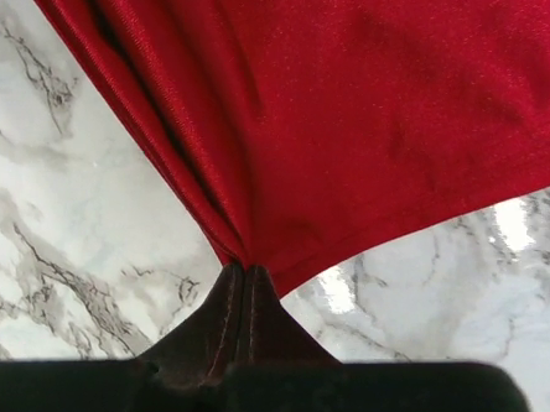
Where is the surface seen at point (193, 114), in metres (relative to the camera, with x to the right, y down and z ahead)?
(-0.025, -0.029, 0.152)

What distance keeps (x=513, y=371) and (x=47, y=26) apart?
211mm

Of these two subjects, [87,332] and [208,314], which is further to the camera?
[87,332]

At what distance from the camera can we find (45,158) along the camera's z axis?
0.19m

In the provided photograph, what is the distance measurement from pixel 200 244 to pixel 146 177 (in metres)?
0.03

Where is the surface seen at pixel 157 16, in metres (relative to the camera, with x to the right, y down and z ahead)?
(-0.036, -0.058, 0.149)

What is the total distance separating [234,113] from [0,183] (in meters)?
0.11

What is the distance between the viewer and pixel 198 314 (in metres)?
0.10

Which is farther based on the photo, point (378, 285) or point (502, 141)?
point (378, 285)

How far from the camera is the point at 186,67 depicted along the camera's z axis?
15.2 cm

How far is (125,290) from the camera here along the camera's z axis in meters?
0.21

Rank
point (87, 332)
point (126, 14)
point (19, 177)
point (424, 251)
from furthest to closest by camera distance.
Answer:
point (87, 332)
point (19, 177)
point (424, 251)
point (126, 14)

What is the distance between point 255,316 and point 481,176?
0.313ft

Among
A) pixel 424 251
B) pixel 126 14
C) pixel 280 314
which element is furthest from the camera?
pixel 424 251

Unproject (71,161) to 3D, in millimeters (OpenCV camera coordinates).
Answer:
(-79, -17, 188)

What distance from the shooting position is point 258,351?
8.2 cm

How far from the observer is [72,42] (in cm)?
16.1

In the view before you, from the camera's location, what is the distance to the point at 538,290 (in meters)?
0.17

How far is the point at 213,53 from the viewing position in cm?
15.3

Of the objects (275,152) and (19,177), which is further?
(19,177)

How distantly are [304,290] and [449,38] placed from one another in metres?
0.10

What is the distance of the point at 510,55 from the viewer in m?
0.14

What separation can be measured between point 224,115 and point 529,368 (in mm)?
144
